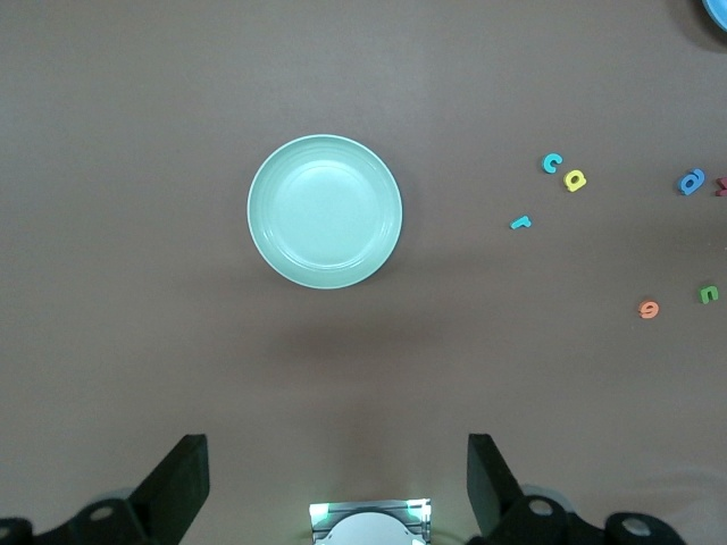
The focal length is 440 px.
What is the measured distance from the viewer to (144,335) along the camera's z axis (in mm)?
628

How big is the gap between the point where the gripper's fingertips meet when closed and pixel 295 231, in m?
0.450

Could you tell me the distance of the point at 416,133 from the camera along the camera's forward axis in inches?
22.34

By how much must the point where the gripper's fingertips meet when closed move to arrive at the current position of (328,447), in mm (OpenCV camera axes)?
(-49, 203, 518)

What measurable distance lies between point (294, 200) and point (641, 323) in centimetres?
53.0

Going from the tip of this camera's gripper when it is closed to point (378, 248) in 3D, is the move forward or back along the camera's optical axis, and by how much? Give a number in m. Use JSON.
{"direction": "forward", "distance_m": 0.423}

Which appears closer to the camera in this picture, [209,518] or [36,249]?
[36,249]

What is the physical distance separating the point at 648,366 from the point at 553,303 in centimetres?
18.6

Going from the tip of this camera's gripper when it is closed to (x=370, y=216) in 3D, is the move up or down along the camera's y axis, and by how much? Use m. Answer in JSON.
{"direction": "up", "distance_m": 0.144}

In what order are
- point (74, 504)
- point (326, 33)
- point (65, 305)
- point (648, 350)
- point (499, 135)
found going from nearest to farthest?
1. point (326, 33)
2. point (499, 135)
3. point (65, 305)
4. point (648, 350)
5. point (74, 504)

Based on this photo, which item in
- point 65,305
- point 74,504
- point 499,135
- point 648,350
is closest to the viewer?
point 499,135

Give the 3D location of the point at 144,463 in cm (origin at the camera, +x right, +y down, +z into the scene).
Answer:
(-34.7, 29.2, 68.3)

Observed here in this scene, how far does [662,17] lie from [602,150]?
166 mm

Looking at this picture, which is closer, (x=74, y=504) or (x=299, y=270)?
(x=299, y=270)

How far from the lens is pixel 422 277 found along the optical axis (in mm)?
617

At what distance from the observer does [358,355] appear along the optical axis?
644 mm

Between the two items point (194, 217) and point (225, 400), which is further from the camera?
point (225, 400)

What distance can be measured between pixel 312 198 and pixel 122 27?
0.304m

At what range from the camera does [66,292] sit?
1.997 feet

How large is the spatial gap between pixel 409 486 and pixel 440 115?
1.848 feet

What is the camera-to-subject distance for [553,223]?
1.974 ft

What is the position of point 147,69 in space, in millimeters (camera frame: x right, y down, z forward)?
(-272, -257, 540)

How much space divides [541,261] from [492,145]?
175mm

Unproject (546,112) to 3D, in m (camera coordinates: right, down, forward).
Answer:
(0.232, -0.212, 0.565)

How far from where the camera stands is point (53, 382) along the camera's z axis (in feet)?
2.109

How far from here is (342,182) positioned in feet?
1.887

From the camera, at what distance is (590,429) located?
0.686 m
